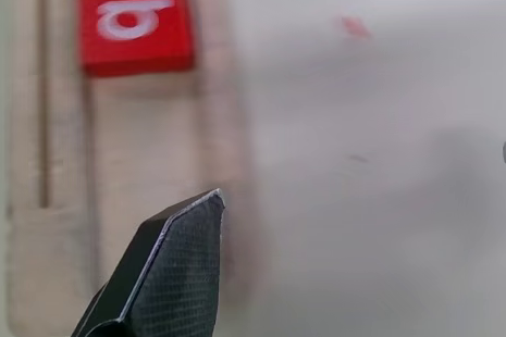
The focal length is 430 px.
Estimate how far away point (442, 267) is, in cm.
11.8
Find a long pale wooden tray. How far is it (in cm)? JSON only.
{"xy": [107, 151], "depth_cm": 11.8}
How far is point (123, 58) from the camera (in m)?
0.118
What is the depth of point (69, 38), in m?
0.121
